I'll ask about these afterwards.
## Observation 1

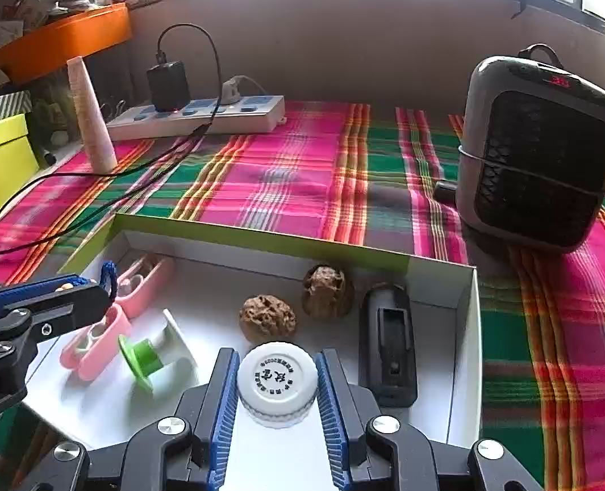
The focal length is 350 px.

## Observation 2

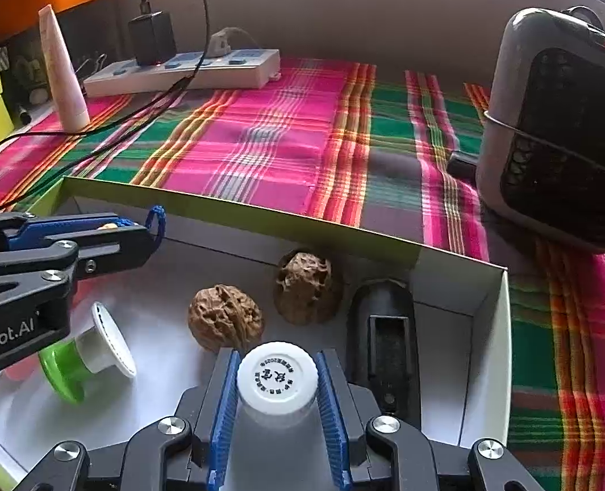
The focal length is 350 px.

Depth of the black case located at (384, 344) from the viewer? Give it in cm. roughly 11.7 cm
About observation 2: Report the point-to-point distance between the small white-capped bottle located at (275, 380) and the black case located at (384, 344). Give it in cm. roughly 4.0 cm
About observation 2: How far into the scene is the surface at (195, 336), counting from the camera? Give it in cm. roughly 12.5 cm
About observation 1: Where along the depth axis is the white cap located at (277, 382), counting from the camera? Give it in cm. roughly 10.5 cm
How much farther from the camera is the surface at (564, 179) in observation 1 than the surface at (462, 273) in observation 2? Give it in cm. 4.9 cm
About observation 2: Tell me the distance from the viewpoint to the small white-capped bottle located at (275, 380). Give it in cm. roughly 10.6 cm
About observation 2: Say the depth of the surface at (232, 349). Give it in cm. roughly 11.5 cm
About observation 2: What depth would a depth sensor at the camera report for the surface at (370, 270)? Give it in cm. roughly 14.6 cm
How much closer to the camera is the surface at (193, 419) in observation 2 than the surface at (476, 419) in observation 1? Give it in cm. 3.4 cm
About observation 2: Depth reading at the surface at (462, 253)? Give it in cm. roughly 17.7 cm
